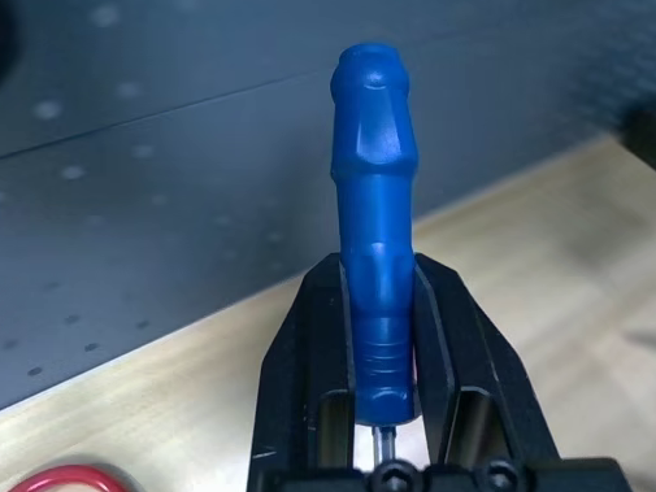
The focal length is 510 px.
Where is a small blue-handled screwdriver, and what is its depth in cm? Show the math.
Pixel: (376, 151)
Edges: (340, 253), (412, 253)
Span in pixels = 412 − 340 = 72 px
Actual span ≈ 1.6 cm
Depth = focal length × actual span / span in pixels = 510 × 1.6 / 72 = 11.3 cm
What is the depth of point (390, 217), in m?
0.113
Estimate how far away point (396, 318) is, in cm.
11.1
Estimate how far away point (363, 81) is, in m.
0.115
